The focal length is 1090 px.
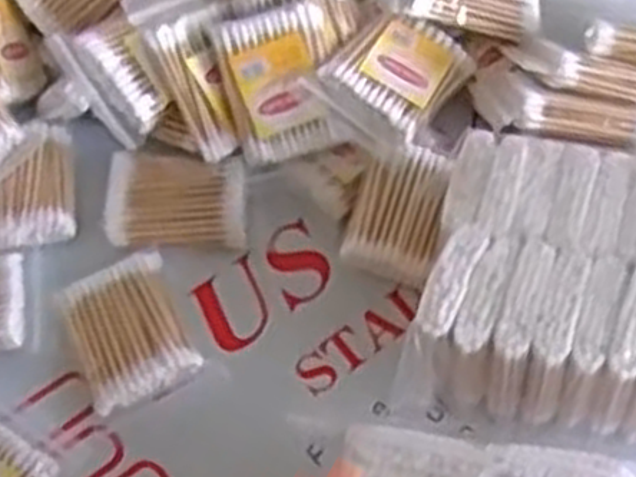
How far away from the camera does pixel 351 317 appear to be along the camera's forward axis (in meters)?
0.555

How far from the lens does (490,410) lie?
0.513 meters

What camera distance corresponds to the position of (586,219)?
1.578 ft

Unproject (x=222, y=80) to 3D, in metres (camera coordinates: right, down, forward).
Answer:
(-0.047, -0.081, 0.587)

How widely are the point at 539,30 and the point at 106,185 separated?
0.810 feet

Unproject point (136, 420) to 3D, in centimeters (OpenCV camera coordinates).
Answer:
(-8.7, 8.9, 54.0)

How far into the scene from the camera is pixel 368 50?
1.897ft

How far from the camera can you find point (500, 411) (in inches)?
20.06

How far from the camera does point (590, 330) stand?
452 millimetres

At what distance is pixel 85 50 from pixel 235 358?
178mm

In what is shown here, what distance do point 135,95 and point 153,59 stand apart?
0.021 meters

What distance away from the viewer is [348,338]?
1.800ft

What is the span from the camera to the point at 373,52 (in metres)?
0.578

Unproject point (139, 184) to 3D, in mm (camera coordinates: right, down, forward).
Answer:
(-92, -28, 600)

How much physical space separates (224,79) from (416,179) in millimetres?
113

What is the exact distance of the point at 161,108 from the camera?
60.3cm

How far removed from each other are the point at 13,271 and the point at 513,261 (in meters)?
0.262

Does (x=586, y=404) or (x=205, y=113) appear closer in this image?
(x=586, y=404)

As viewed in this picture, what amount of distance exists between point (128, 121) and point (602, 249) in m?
0.266
